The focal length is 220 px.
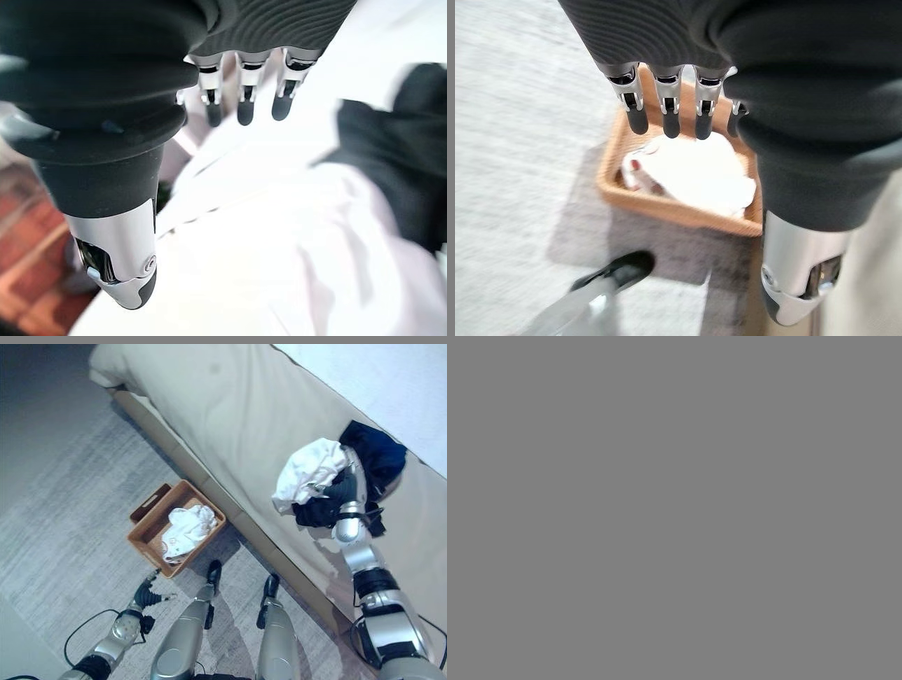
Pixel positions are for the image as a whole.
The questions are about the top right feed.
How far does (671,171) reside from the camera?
0.488 m

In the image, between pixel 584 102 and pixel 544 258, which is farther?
pixel 584 102

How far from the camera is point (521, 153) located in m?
0.526

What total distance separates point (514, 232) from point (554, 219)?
0.081 meters

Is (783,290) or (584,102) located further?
(584,102)

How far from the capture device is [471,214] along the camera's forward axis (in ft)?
1.510

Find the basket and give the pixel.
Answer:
(665, 208)

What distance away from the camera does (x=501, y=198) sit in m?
0.486

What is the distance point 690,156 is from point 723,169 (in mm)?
87

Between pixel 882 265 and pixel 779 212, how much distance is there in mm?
457

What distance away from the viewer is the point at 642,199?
379 millimetres

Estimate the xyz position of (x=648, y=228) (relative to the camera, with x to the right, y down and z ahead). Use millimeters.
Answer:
(-91, 125, 569)

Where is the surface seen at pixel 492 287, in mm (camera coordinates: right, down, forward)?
(-383, 214, 438)

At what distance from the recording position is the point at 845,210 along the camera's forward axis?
6.1 cm

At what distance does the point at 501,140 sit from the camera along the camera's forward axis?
1.709 feet

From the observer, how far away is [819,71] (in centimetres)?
4.8

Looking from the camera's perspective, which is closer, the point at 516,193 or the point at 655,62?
the point at 655,62

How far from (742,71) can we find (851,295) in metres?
0.502
